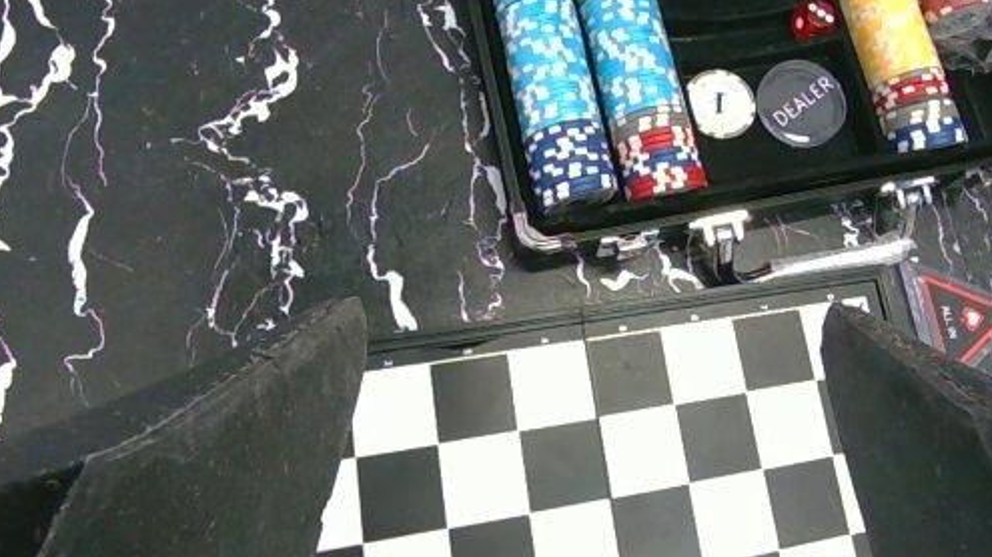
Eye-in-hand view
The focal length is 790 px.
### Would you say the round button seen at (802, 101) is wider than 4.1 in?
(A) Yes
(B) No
(B)

